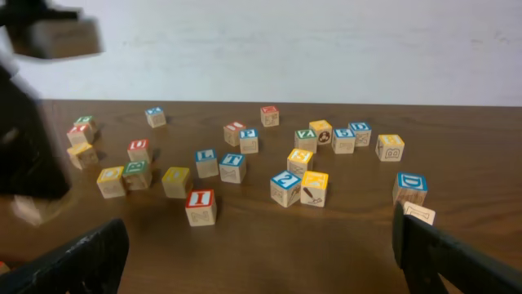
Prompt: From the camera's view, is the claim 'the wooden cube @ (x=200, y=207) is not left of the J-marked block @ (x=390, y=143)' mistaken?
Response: yes

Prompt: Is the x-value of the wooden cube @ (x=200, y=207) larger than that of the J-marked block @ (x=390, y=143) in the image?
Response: no

